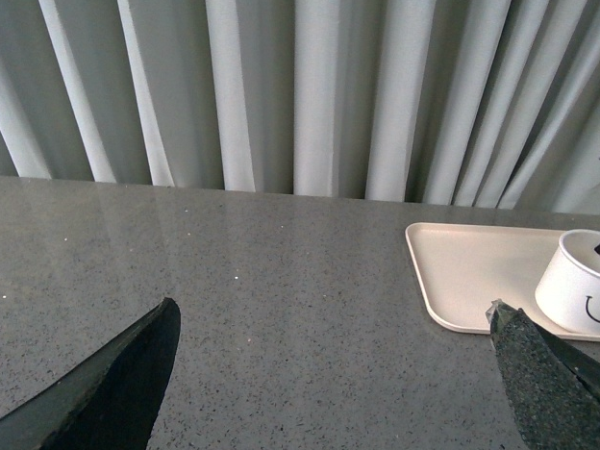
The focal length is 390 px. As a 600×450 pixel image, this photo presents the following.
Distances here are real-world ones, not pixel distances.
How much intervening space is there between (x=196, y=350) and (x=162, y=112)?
41.1cm

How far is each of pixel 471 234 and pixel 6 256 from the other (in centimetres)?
67.5

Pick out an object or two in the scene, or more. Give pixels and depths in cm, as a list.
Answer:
- plate [471, 275]: 50.3 cm
- mug [574, 286]: 40.1 cm

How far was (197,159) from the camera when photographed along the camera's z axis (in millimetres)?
716

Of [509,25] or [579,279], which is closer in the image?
[579,279]

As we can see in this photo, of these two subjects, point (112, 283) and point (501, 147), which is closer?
point (112, 283)

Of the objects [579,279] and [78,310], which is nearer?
[579,279]

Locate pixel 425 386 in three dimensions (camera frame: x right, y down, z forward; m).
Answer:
(0.117, 0.151, 0.354)

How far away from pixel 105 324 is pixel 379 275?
0.330 meters

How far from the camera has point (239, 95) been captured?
0.602 meters

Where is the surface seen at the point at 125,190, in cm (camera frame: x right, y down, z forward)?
(-32.1, -6.3, 70.1)

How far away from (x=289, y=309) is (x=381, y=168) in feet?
1.069

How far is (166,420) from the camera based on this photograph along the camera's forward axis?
31.8cm

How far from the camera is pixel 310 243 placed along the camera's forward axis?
0.561 metres

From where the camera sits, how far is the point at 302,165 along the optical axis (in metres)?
0.670

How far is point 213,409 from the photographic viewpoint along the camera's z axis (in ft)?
1.076

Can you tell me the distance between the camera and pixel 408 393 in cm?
34.7

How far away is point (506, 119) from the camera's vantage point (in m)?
0.585
